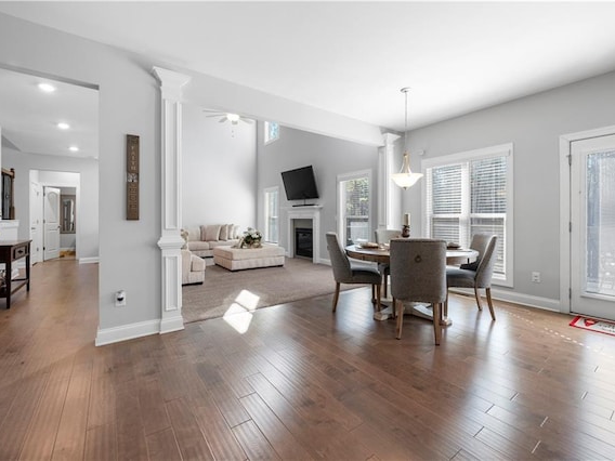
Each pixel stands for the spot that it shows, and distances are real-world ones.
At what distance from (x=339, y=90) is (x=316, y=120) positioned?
0.60 metres

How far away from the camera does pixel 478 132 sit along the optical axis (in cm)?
416

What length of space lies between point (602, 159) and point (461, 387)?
308 cm

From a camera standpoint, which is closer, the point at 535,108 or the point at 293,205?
the point at 535,108

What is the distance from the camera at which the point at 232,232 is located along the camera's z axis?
8822 millimetres

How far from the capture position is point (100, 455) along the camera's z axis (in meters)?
1.37

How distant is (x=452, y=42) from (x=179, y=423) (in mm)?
3427

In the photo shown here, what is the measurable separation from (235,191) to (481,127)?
282 inches

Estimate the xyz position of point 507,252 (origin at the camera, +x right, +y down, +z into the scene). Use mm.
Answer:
(2641, 295, 3906)

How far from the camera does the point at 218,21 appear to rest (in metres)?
2.33

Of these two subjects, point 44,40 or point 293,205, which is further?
point 293,205

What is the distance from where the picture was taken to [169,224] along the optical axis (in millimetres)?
2830

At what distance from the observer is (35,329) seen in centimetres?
292

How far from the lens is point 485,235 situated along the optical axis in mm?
3613

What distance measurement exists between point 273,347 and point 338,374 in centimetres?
67

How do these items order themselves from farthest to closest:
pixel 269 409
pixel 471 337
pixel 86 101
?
pixel 86 101, pixel 471 337, pixel 269 409

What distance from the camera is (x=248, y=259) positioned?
628 centimetres

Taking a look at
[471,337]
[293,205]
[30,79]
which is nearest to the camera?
[471,337]

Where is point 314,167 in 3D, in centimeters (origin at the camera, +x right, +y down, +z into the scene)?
(18, -158, 742)

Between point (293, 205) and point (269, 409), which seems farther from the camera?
point (293, 205)

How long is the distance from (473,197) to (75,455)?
187 inches

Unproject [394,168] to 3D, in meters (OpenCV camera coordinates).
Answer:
(1.49, -1.07, 5.08)

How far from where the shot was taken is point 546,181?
354 centimetres
